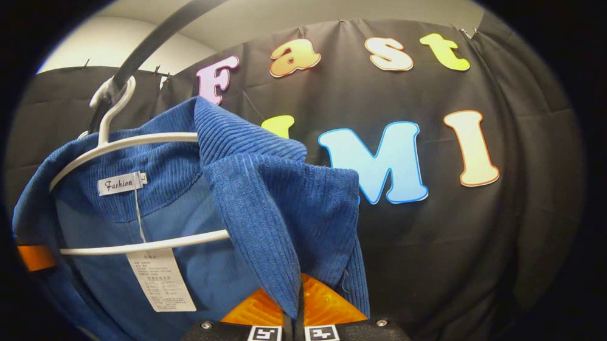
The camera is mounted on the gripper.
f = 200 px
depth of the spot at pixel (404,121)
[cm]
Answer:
57.4
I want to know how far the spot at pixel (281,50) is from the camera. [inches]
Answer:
28.2
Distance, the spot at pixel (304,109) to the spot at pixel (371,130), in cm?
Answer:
25.3
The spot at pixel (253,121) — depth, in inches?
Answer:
29.1
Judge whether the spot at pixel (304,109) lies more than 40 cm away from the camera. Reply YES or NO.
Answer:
YES.
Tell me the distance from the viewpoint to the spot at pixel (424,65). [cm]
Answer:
54.9
